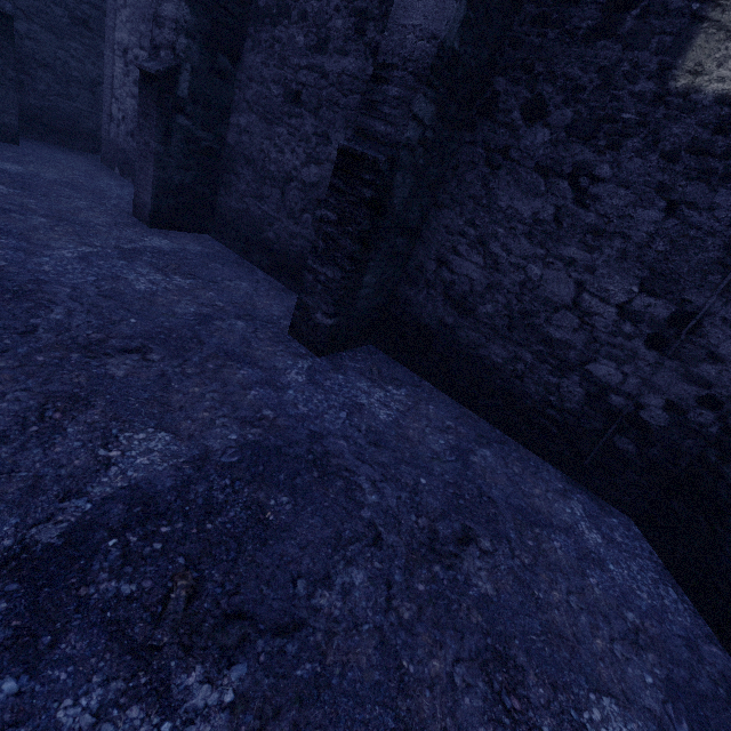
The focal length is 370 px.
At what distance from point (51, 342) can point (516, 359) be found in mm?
4641

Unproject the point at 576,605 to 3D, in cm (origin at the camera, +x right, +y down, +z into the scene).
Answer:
(157, 179, 272)

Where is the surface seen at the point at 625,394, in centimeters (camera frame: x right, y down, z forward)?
(271, 30, 382)

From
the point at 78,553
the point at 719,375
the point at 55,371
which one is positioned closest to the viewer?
the point at 78,553

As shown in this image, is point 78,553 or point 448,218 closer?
point 78,553

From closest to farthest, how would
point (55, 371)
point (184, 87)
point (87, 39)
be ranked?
1. point (55, 371)
2. point (184, 87)
3. point (87, 39)

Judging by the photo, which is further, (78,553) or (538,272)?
(538,272)

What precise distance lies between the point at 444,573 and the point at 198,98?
7384 millimetres

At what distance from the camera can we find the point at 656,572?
3.38 m

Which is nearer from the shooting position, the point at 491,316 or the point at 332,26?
the point at 491,316

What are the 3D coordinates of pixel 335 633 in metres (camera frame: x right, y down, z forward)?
(-0.16, 1.45, 1.97)

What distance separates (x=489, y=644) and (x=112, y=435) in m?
2.80

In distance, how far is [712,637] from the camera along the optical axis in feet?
9.63

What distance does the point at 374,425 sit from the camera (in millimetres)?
3752

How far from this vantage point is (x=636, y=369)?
3.72 meters

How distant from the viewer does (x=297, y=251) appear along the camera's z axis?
6.02m

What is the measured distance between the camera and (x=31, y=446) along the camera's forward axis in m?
2.25

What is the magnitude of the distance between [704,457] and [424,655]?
3.35 m

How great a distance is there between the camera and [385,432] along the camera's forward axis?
3.72 meters

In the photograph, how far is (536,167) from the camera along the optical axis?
3898mm

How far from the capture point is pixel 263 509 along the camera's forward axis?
2.46m

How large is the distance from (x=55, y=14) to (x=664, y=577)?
14.2m

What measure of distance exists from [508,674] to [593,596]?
1.20 m
